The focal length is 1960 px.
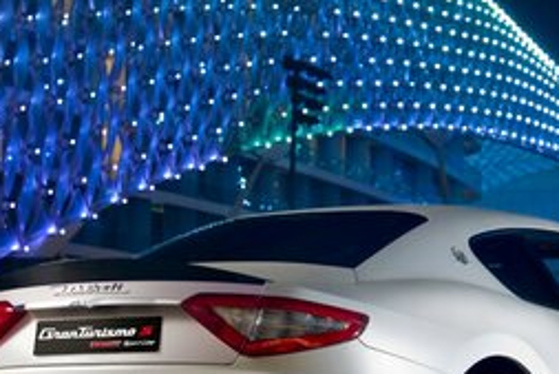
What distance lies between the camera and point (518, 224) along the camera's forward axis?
8346 mm

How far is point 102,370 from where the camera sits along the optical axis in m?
7.19

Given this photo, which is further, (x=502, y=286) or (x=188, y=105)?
(x=188, y=105)

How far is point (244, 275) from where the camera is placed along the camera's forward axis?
7133 millimetres

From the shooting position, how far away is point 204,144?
57.1 meters

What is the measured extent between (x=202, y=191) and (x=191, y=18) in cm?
2034

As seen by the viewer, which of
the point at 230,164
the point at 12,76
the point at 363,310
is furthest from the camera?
the point at 230,164

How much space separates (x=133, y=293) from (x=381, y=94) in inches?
2377

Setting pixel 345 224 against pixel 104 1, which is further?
pixel 104 1

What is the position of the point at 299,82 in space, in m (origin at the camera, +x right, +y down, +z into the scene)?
(0.50, -2.62, 49.34)

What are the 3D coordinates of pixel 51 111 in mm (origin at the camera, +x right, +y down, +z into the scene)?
(-5859, -1936, 50556)

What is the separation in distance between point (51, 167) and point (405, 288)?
4416 centimetres

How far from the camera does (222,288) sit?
7.08m

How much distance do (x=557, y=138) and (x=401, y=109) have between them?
12.0 metres

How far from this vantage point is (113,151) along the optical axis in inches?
2098

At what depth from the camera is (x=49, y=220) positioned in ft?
169

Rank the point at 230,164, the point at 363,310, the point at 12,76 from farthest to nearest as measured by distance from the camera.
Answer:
the point at 230,164, the point at 12,76, the point at 363,310

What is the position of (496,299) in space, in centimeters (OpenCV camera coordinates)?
(85, 44, 767)

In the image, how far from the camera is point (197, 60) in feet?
184

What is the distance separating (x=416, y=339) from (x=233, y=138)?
51429 mm

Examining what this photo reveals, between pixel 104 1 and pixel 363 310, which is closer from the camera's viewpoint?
pixel 363 310

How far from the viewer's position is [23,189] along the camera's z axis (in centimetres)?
5020

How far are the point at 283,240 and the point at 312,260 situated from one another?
481mm
